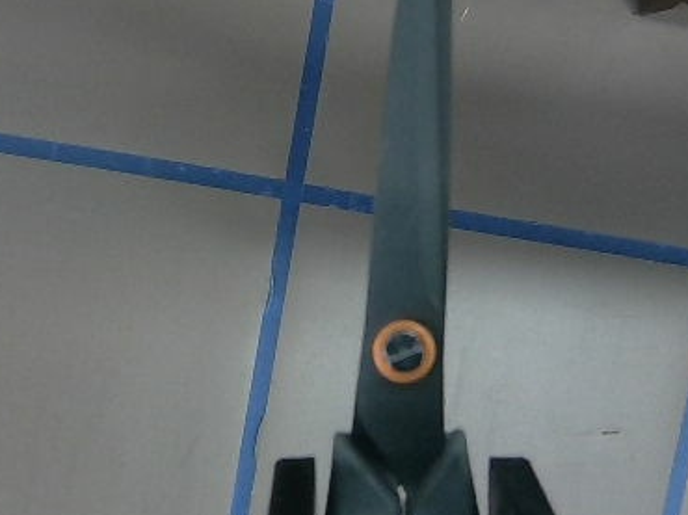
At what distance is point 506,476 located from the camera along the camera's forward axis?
15.1 centimetres

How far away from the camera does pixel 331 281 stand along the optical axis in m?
0.457

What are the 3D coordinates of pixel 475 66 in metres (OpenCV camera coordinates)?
(0.068, -0.100, 0.442)

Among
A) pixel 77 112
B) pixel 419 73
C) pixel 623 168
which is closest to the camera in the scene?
pixel 419 73

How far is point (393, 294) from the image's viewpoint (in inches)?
5.77

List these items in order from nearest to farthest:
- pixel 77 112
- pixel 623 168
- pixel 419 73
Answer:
pixel 419 73 < pixel 77 112 < pixel 623 168

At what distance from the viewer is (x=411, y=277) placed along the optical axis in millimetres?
145

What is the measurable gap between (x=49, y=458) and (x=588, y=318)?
0.298 m

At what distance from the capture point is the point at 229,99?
43.6 centimetres

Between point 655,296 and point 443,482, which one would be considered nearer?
point 443,482

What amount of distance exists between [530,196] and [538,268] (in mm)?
40

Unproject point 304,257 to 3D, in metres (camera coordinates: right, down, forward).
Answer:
(-0.021, 0.000, 0.454)

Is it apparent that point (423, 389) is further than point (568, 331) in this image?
No

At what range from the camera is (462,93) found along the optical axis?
44.4 cm

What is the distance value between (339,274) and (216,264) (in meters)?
0.065

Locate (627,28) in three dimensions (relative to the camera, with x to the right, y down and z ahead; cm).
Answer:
(14.9, -12.0, 44.5)

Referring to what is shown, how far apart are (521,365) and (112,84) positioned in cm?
26.3

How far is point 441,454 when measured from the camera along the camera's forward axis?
0.147 metres

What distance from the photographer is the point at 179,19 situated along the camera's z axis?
1.399 ft

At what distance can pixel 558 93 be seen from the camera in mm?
449

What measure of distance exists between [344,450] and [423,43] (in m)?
0.070

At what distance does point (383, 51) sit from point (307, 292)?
0.133m

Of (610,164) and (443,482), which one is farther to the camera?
(610,164)
